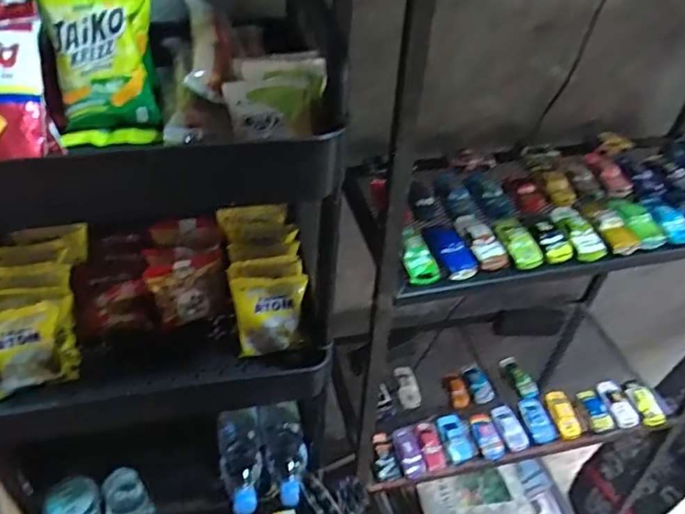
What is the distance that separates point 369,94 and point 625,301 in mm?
819

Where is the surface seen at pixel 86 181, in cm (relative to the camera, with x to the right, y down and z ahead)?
(-52.7, -15.4, 112.8)

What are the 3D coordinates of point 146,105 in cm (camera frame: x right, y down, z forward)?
(-19.4, -14.9, 54.3)

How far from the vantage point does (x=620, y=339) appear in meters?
1.259

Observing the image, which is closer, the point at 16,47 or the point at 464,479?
the point at 16,47

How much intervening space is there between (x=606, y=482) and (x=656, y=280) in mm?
607

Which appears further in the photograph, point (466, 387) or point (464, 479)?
point (464, 479)

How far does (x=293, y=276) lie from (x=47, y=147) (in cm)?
32.8

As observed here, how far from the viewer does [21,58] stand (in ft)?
1.545

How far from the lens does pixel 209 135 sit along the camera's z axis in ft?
1.654

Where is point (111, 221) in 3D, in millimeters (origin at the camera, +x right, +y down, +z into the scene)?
(-489, -76, 1162)

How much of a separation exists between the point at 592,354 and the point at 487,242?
2.167 feet

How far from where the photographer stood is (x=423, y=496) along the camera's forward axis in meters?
1.197

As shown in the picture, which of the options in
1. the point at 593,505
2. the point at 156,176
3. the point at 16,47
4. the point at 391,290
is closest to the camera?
the point at 16,47

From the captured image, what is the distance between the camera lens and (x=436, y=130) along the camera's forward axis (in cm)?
81.9

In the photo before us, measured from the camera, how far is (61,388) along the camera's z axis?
662mm

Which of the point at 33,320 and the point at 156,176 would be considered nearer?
the point at 33,320

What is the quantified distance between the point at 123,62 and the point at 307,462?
2.002 ft

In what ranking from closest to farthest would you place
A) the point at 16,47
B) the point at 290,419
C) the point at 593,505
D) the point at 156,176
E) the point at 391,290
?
the point at 16,47
the point at 391,290
the point at 290,419
the point at 156,176
the point at 593,505

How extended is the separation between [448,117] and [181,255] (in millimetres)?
427

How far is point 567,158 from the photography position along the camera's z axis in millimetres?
796

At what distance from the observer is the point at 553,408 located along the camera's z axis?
94.6 cm

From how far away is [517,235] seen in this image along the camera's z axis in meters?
0.671
